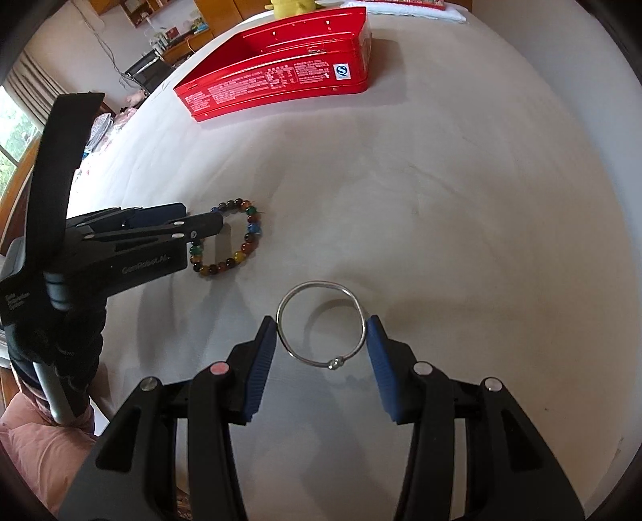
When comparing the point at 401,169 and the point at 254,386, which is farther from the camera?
the point at 401,169

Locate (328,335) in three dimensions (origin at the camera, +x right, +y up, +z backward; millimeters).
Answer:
(4, -43, -141)

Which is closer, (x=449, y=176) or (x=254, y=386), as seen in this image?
(x=254, y=386)

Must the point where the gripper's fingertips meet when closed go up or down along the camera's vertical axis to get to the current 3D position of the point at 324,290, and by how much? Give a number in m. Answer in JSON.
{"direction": "up", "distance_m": 0.019}

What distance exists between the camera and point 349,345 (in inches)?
5.37

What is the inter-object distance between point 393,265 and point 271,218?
9.5 cm

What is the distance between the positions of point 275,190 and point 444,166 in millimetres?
137

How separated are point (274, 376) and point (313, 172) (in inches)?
6.03

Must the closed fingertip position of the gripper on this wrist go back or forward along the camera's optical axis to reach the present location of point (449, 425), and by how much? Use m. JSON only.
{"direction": "back", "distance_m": 0.080}

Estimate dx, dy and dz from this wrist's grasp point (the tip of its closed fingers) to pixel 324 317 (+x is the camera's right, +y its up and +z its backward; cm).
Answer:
(0.0, 0.4, -1.7)

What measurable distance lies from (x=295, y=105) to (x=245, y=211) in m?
0.15

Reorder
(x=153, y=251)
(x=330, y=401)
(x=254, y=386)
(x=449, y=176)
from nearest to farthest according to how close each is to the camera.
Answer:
(x=254, y=386)
(x=153, y=251)
(x=330, y=401)
(x=449, y=176)

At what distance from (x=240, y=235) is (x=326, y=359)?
112 mm

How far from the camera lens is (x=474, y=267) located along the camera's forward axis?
0.14 m

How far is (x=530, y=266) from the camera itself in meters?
0.12

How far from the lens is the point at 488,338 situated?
0.386 ft

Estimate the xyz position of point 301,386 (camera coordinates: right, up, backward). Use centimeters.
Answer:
(-1.2, -7.4, -13.3)

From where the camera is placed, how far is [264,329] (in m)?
0.11

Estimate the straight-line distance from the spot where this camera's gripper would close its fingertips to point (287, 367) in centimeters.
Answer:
3.6

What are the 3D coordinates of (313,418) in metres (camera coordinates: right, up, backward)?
(-0.005, -0.092, -0.124)

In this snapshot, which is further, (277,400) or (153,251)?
(277,400)

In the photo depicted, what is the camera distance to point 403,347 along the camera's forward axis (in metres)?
0.09

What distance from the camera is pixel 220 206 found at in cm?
19.1

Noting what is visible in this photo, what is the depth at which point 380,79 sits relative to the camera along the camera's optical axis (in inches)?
8.86

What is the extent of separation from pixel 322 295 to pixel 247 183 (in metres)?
0.12

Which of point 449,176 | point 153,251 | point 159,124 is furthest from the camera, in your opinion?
point 159,124

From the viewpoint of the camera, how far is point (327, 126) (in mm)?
207
